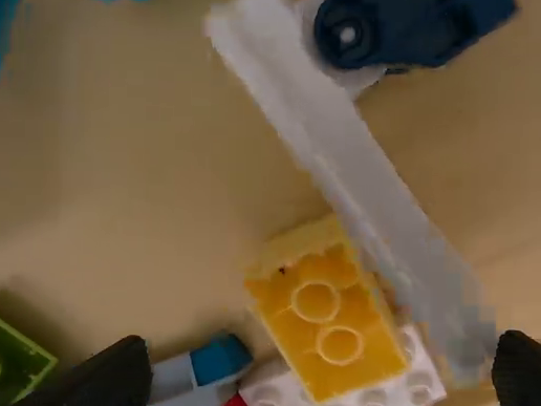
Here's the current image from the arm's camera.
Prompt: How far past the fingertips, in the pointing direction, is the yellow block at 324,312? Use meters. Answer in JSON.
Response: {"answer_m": 0.022}

